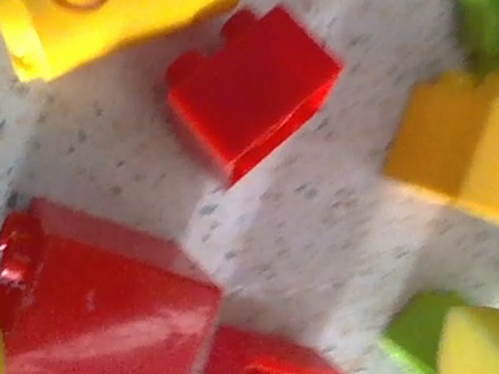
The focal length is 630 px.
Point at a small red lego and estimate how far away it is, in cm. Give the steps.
Position in the image: (244, 98)
Endpoints: (193, 131), (308, 35)
Apparent span = sqrt((308 - 193)^2 + (131 - 35)^2) = 150 px
Physical span: about 3.1 cm
Depth = focal length * physical span / apparent span = 630 * 3.1 / 150 = 13.0 cm
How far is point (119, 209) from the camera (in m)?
0.15
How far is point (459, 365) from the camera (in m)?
0.09
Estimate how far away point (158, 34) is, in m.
0.13
